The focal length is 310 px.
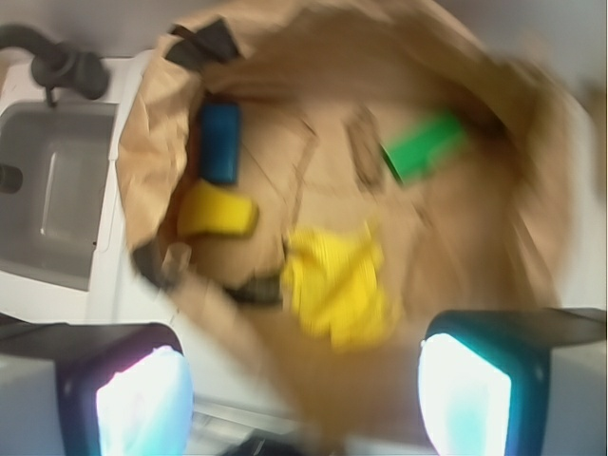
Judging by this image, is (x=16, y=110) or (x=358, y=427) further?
(x=16, y=110)

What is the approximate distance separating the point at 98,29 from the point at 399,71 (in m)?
0.255

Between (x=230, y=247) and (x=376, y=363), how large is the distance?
140mm

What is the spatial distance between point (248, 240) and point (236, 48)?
0.460ft

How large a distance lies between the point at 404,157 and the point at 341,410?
0.181 meters

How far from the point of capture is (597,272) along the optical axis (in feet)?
0.757

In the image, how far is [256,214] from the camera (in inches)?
10.10

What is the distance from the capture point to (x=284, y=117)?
0.258m

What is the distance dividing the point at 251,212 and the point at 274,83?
0.109 metres

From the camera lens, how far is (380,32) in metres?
0.195

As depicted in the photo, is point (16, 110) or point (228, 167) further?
point (16, 110)

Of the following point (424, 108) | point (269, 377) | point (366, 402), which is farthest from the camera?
point (424, 108)

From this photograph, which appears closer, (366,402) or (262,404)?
(366,402)

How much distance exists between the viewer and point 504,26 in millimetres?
193

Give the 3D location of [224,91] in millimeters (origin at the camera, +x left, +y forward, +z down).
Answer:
(53, 253, -116)

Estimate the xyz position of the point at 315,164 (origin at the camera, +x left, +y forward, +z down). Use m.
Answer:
(-0.022, 0.257, -0.056)

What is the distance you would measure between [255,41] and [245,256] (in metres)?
0.154

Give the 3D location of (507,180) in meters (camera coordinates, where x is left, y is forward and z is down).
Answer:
(-0.168, 0.231, -0.040)

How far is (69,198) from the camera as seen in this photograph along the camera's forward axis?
1.199 feet

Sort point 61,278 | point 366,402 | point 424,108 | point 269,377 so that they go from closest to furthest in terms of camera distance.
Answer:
point 269,377, point 366,402, point 424,108, point 61,278

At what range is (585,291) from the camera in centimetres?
23.1

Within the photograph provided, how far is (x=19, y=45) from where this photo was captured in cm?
21.0

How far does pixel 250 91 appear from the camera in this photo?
25.7 centimetres
